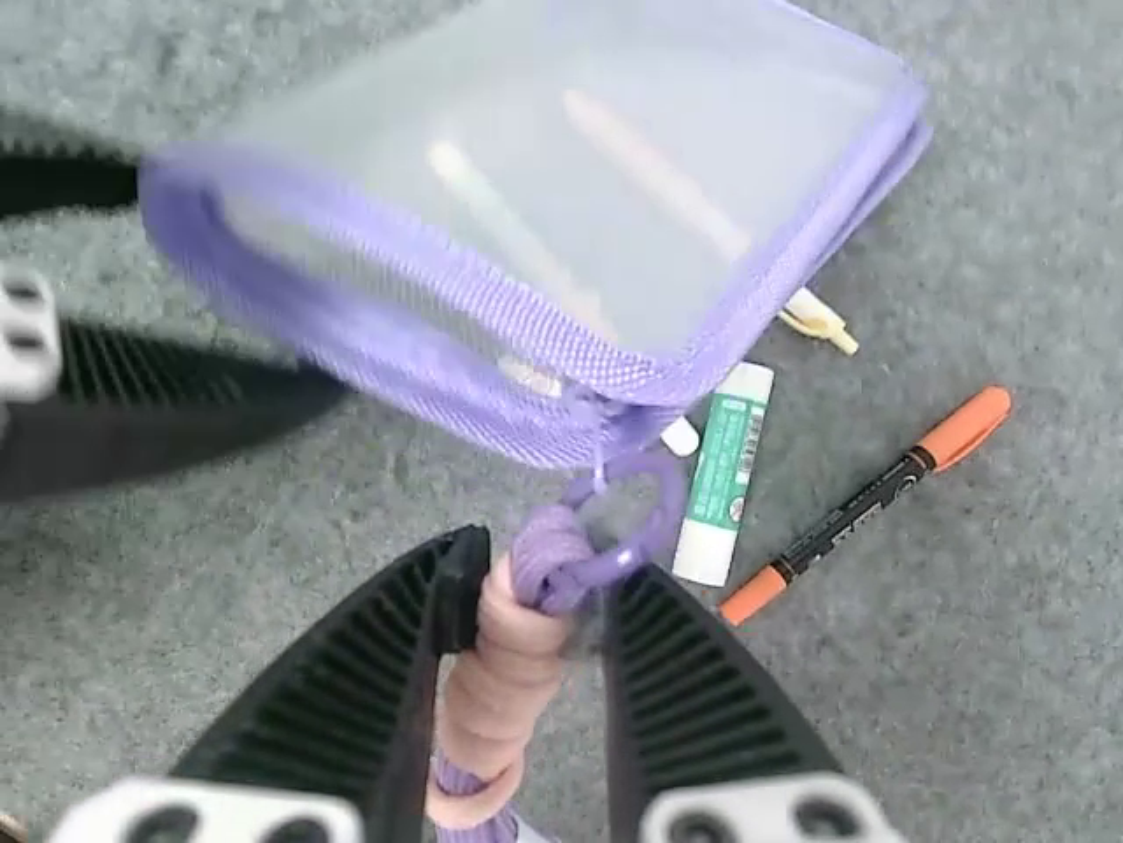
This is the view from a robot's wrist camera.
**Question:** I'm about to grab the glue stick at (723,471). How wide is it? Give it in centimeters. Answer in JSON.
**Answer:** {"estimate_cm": 2.1}

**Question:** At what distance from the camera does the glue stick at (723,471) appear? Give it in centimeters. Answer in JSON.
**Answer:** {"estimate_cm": 29.6}

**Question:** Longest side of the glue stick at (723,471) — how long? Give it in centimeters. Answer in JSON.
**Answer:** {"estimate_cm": 8.5}

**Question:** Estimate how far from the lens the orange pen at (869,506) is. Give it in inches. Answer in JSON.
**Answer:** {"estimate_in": 12.0}

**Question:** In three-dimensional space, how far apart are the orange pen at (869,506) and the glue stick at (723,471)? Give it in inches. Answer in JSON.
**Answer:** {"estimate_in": 2.3}

